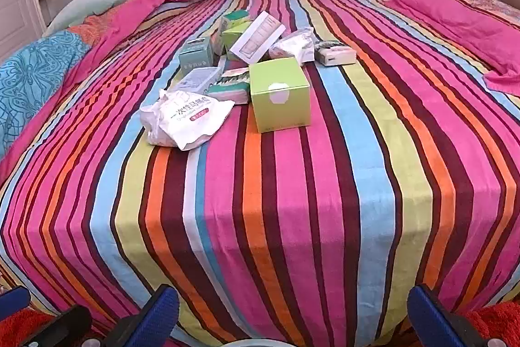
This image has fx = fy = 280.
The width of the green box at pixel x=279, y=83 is 5.7 cm.
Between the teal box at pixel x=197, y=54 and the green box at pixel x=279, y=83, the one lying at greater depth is the teal box.
